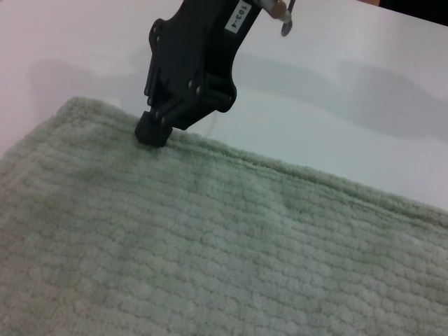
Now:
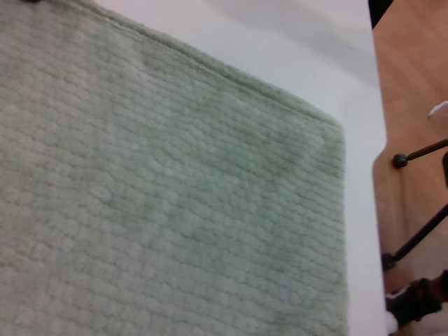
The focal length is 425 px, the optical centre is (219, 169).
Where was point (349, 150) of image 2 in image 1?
out of view
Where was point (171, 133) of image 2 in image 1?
[336, 300]
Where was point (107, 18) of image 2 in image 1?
[240, 160]
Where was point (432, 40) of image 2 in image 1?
out of view
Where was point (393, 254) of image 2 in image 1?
out of view
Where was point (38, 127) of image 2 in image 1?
[174, 312]
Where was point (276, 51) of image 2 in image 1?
[443, 165]
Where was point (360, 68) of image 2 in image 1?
out of view
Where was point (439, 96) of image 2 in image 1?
out of view
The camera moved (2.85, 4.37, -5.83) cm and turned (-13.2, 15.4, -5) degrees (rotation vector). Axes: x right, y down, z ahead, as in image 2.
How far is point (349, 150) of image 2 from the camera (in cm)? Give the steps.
In image 1: out of view, so can't triangulate
Depth by eye: about 39.5 cm
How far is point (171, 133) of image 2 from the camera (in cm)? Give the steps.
In image 1: (336, 300)
Lens distortion: small
Corrected for the turn = (336, 300) rotated by (13.2, -15.4, 5) degrees = (209, 199)
Parallax in y = 199 - 133 = 66 px
Pixels from centre = 199 - 169 = 30 px
Depth = (focal length * move down - pixels from centre * move ahead) / parallax = (425 * 4.37 - 30 * (-5.83)) / 66 = (1857.25 - (-174.9)) / 66 = 2032.15 / 66 = 30.8 cm
